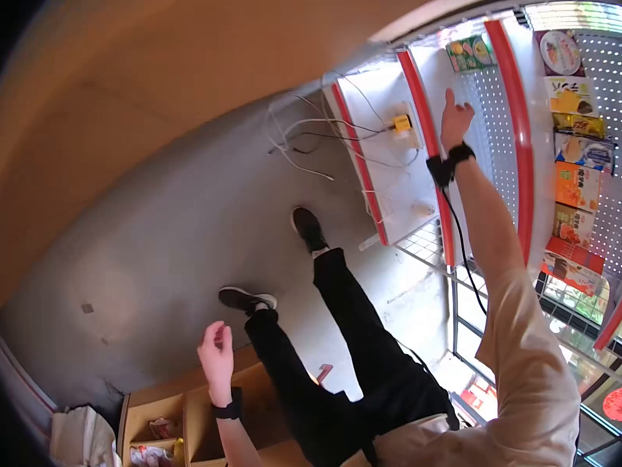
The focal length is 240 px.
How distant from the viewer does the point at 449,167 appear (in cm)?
37.3

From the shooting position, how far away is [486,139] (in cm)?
59.9

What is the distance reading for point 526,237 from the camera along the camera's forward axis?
374 mm

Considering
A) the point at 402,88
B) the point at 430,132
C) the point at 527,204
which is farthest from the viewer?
the point at 402,88

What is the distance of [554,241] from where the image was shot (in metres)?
0.435

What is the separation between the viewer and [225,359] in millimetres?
382

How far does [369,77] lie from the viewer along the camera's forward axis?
716 mm

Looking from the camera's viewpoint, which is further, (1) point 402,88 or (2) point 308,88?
(2) point 308,88

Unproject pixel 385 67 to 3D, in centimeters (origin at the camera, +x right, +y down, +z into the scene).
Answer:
(27.5, -63.8, 72.7)

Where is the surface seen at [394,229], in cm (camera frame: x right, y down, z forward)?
(34.8, -1.7, 96.2)

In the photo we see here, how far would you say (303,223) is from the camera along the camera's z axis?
971 millimetres

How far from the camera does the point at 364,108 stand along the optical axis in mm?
739

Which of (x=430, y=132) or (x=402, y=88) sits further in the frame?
(x=402, y=88)

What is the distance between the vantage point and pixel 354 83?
0.714 metres

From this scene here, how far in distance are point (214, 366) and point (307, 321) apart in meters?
0.861

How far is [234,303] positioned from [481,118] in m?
1.183

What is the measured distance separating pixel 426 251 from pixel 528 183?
1.896 feet

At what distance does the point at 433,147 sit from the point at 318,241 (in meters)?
0.590

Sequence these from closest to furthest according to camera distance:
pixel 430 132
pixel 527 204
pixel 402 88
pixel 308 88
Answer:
pixel 527 204
pixel 430 132
pixel 402 88
pixel 308 88

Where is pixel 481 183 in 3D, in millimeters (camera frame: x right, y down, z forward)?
(256, -75, 290)

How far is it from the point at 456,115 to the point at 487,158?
0.393 meters

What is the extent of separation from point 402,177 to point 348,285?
48.6cm
